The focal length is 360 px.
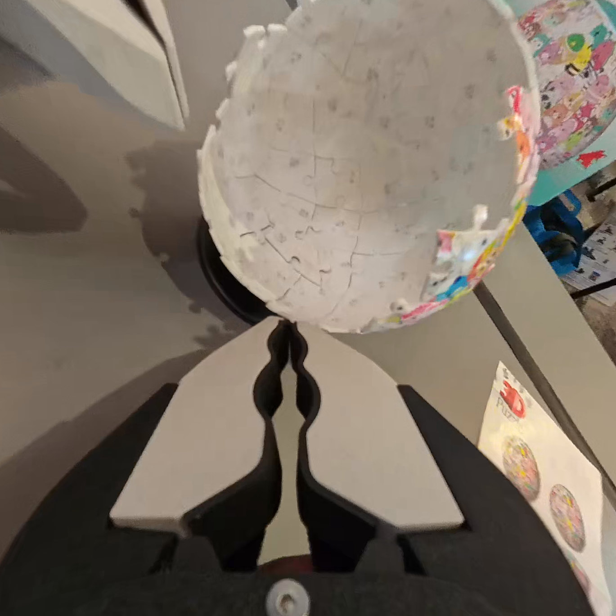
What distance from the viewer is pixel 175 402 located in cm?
8.4

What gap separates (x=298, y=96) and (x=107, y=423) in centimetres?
14.1

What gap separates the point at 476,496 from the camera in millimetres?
65

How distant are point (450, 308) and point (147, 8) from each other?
25.4 cm

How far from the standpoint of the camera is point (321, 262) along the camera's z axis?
0.146m

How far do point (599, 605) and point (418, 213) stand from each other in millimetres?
310

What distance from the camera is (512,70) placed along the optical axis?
11.4 cm

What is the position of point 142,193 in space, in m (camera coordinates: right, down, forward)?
(-0.081, -0.054, 0.183)

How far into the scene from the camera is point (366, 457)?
0.072m

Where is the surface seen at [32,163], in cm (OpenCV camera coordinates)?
(-11.7, -5.9, 15.8)

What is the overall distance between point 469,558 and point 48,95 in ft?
0.770

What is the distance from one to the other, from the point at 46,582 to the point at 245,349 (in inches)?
2.68

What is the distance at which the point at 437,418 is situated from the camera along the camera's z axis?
8.3 centimetres

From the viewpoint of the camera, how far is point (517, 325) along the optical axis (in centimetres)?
34.1

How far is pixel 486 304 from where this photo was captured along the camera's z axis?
32.5 centimetres

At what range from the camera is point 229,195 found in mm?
147

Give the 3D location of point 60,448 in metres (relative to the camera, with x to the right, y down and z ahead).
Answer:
(-0.088, 0.051, 0.119)

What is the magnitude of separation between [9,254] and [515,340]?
358mm
